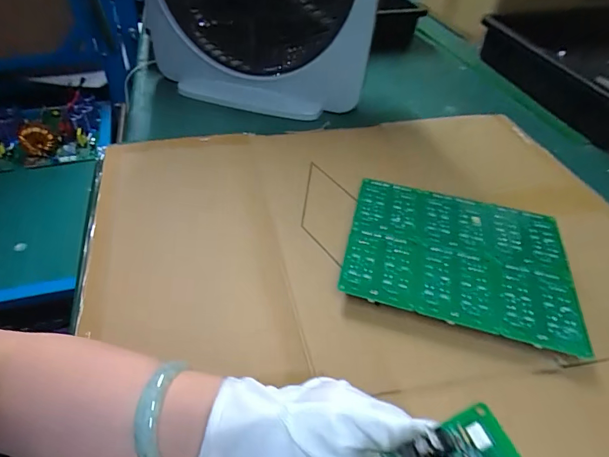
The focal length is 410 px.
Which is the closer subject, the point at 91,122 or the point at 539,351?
the point at 539,351

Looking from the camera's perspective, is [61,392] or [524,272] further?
[524,272]

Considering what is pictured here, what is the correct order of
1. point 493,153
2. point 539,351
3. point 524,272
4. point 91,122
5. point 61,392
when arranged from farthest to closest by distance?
point 91,122 → point 493,153 → point 524,272 → point 539,351 → point 61,392

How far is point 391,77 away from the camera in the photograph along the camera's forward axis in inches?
32.76

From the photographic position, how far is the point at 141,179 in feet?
1.893

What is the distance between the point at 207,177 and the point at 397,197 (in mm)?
264

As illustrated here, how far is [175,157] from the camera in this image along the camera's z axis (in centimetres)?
57.0

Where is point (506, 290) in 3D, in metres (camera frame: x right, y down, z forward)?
(0.185, 0.057, 0.413)

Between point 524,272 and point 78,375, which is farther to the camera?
point 524,272

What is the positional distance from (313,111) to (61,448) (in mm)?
556

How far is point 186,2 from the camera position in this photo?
26.83 inches

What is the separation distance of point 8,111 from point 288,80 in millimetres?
559

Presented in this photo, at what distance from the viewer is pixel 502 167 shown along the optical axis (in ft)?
2.222

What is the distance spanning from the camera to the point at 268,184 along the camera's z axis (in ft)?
1.902

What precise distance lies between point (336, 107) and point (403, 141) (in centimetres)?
12.0

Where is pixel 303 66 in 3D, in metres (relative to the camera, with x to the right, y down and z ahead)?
(-0.003, -0.257, 0.657)

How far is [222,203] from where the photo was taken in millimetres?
598

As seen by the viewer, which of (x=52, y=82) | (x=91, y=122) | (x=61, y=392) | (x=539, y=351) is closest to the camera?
(x=61, y=392)

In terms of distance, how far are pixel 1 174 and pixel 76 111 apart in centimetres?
18.4

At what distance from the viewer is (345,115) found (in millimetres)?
695

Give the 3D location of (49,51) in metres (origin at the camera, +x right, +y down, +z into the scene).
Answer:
(-0.544, -0.380, 0.816)

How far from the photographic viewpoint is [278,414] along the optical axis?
0.785 ft

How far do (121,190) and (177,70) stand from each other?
0.287 meters
